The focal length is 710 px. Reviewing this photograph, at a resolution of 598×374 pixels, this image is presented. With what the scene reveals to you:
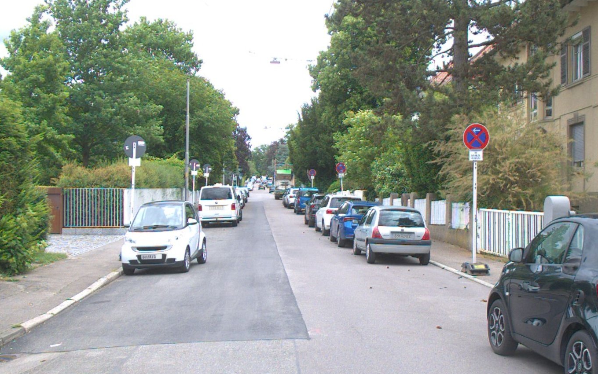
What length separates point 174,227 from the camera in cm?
1614

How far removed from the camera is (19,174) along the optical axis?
579 inches

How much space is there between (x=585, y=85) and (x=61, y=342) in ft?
78.4

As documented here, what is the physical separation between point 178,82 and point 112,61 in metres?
11.4

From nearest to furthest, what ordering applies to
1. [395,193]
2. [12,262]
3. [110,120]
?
[12,262] → [395,193] → [110,120]

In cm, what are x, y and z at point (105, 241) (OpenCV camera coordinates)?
(-661, 177, 2424)

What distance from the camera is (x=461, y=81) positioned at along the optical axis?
85.0 ft

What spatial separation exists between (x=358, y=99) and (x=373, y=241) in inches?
1563

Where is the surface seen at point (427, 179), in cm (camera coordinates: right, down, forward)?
(472, -27, 2619)

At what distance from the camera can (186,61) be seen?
60.3m

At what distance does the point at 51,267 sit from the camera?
620 inches

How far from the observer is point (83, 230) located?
89.4ft

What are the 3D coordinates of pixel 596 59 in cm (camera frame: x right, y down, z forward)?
(1100, -449, 2640)

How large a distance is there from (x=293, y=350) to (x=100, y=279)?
7671 millimetres

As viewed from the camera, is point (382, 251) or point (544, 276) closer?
point (544, 276)

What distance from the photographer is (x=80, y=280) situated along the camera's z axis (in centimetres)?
1398

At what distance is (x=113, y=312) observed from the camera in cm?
1055

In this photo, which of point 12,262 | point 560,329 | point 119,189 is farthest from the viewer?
point 119,189

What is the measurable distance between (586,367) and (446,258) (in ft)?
45.8

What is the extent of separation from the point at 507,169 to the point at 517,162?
36 cm

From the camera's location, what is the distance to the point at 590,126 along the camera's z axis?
26.9 metres

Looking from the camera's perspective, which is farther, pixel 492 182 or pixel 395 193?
pixel 395 193

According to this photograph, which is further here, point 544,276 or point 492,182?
point 492,182
